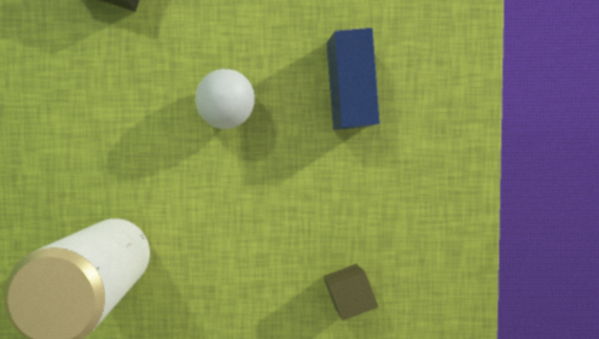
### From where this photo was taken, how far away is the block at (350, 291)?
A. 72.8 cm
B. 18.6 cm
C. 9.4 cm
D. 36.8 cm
D.

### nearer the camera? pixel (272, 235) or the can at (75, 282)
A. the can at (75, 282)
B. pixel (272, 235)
A.

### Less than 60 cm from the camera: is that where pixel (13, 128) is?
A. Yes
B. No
A.

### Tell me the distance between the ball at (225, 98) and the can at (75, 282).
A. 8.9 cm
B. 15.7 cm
B.

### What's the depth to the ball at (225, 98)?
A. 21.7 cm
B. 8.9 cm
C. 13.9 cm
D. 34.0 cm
D.

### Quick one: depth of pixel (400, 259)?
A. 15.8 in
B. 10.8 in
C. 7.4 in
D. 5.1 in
A.

